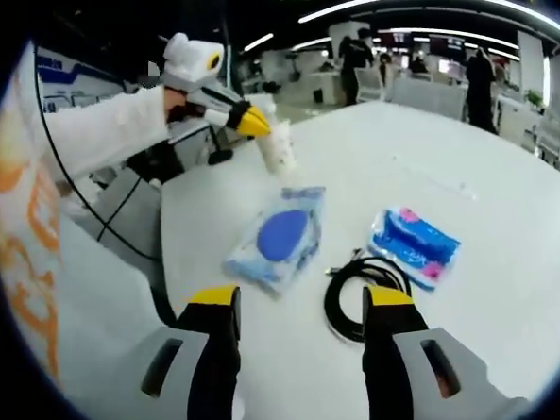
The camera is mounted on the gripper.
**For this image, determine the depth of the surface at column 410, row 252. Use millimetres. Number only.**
239

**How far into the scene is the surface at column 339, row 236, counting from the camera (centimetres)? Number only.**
31.1

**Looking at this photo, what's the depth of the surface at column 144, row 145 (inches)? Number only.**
9.8

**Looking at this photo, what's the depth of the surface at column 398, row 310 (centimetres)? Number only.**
7.2

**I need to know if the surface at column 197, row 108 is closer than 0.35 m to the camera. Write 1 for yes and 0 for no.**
1

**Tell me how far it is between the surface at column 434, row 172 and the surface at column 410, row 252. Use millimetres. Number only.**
264

